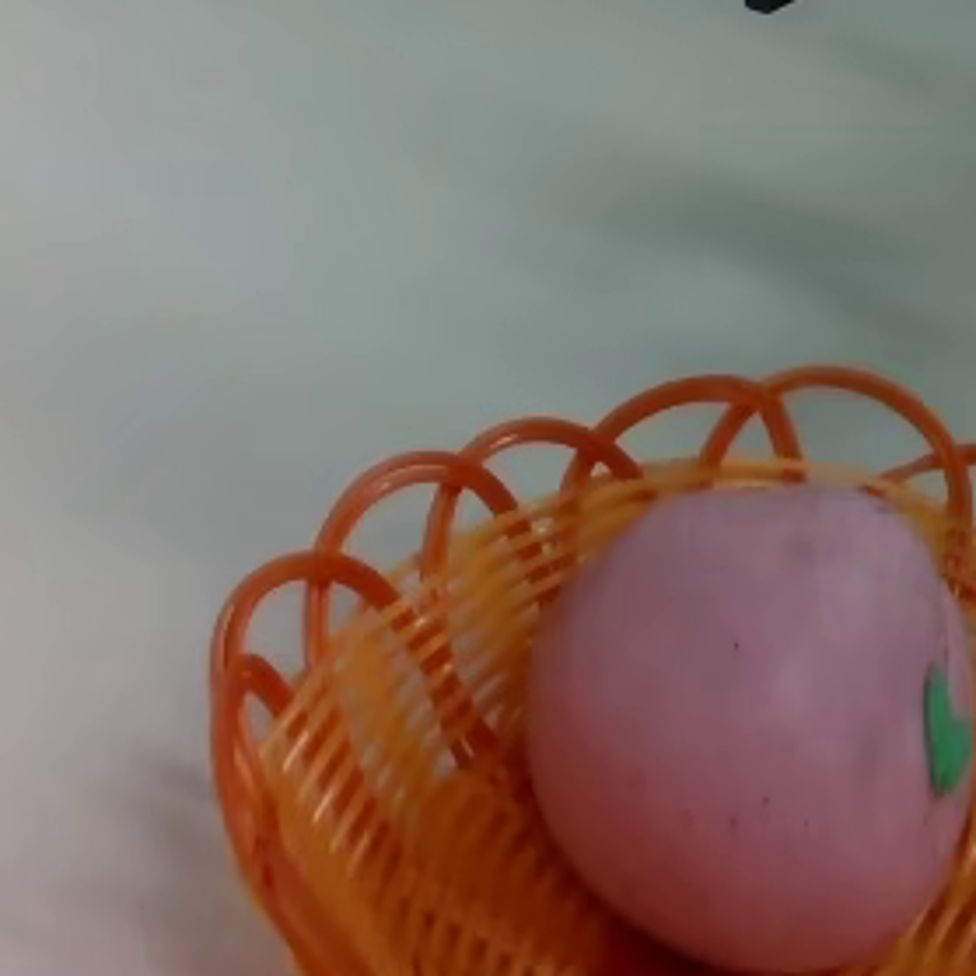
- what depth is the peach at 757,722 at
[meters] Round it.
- Somewhere near 0.25 m.
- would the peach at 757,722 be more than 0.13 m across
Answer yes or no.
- no
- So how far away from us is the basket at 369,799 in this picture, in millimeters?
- Depth: 266 mm.
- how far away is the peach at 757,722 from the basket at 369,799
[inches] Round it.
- Straight line: 2 in.
